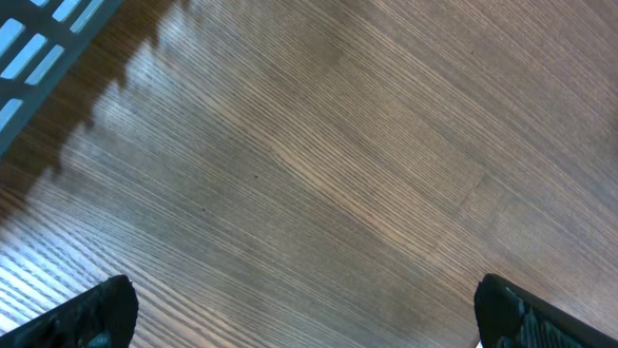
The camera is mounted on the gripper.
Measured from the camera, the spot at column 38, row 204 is 233 millimetres away.
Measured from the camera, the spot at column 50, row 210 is 235 millimetres away.
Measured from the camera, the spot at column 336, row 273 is 278 millimetres away.
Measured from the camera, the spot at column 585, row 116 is 319 millimetres away.
